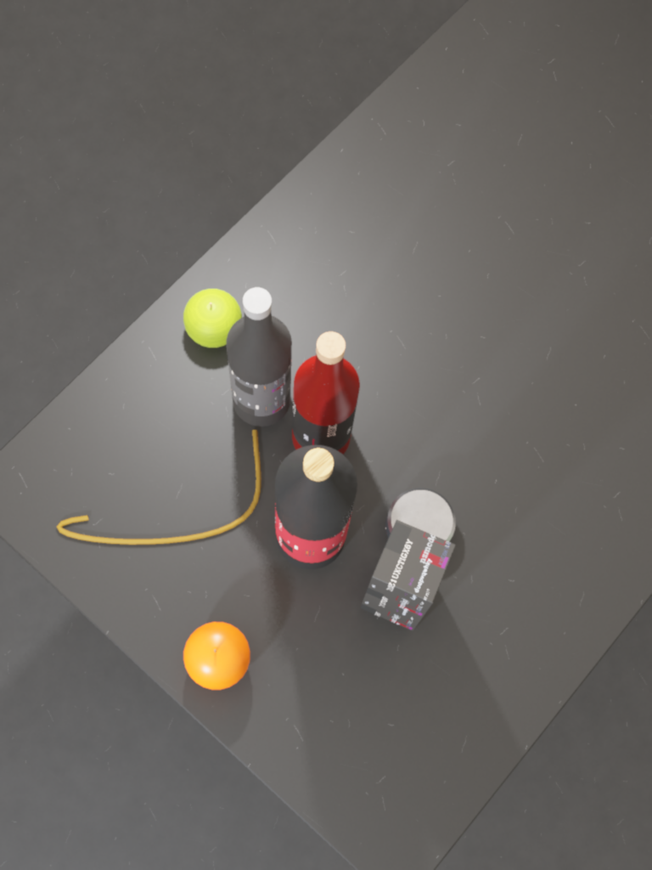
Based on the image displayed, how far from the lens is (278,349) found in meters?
1.289

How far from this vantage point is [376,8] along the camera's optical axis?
2.513 metres

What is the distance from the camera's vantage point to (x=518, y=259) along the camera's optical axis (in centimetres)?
157.0

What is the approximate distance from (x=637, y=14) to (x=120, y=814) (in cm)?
154.5

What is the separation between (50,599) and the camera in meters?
2.072

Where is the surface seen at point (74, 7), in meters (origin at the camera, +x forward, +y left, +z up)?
(2.484, 0.550, 0.934)

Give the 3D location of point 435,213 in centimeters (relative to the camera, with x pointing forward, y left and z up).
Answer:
(158.8, -15.4, 30.9)

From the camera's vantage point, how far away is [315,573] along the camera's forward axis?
4.658ft

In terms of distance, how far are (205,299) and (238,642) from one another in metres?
0.439

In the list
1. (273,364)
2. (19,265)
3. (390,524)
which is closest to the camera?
(273,364)

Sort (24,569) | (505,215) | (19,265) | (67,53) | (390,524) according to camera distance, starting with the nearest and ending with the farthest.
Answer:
(390,524), (505,215), (24,569), (19,265), (67,53)

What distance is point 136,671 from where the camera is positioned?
2.037m

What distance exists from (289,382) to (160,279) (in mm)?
966

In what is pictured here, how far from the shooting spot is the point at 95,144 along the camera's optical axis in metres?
2.377

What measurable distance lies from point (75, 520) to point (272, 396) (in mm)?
295

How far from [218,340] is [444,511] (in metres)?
0.362

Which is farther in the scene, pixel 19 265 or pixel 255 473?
pixel 19 265

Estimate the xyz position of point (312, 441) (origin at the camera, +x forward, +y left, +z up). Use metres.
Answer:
(1.385, 0.016, -0.008)

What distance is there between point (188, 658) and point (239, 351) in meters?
0.362

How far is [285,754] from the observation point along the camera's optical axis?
134.9 centimetres

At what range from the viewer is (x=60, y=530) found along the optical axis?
1.418 meters

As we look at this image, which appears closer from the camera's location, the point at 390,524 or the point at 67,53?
the point at 390,524

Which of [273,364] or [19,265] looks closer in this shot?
[273,364]
